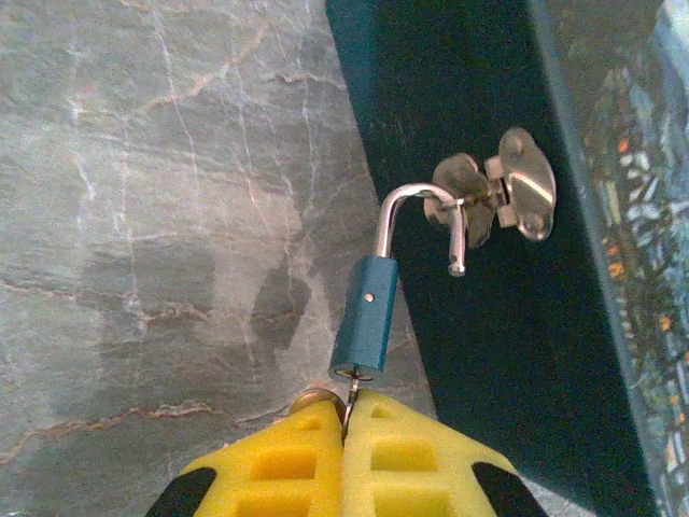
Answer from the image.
- The spot at pixel (305, 232) is it farther from camera than the silver hasp at (517, 199)?
- Yes.
- At what distance from the camera does the metal shackle at (384, 227) appear?
- About 9.8 cm.
- Tell me how far it is between the metal shackle at (384, 227) and the padlock at (364, 315).
- Around 2.2 cm.
- The key at (354, 393) — depth?
- I'd say 8.9 cm.
- Depth reading at the padlock at (364, 315)?
- Looks like 8.9 cm.
